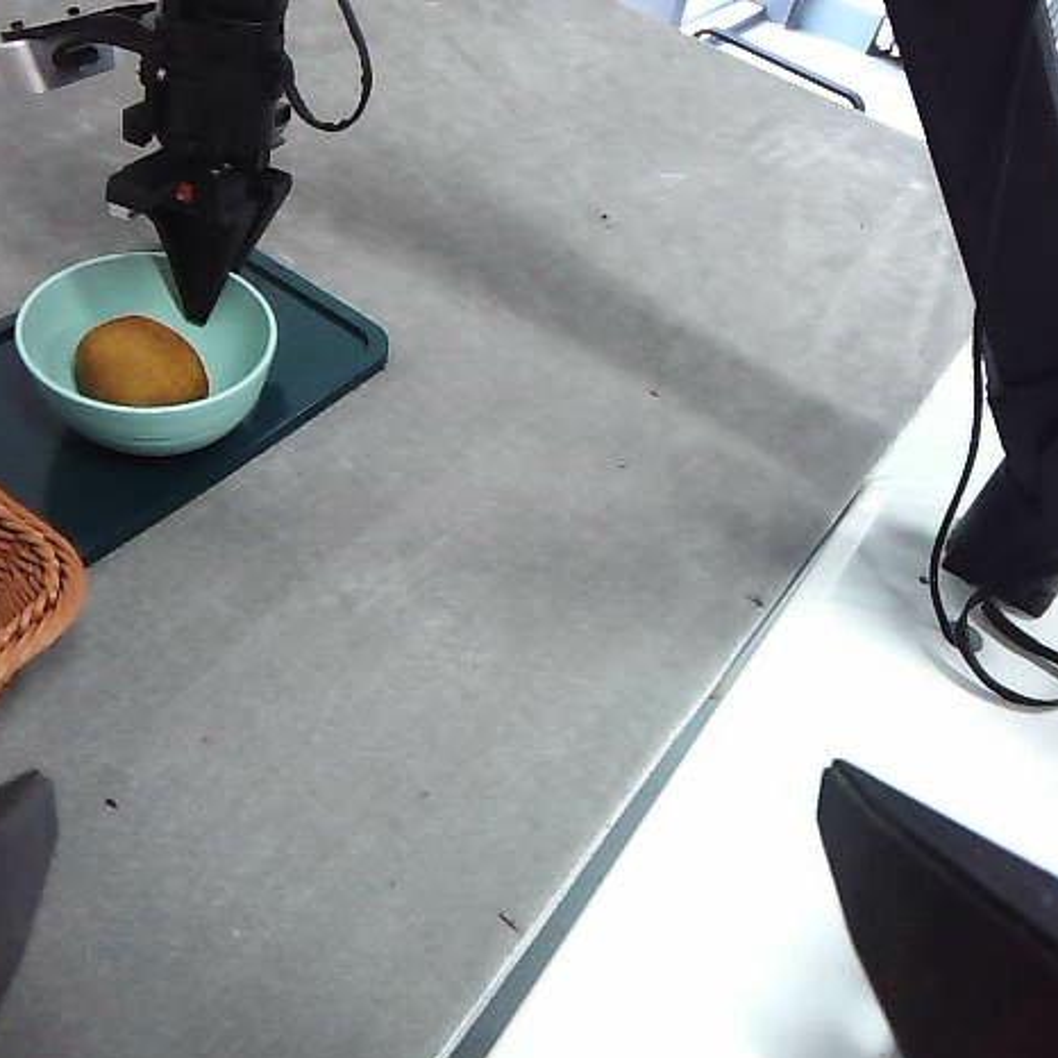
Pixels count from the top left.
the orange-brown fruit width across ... 6.0 centimeters.
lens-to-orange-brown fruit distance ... 49.9 centimeters.
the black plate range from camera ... 51.3 centimeters.
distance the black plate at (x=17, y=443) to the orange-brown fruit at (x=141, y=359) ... 7.8 centimeters.
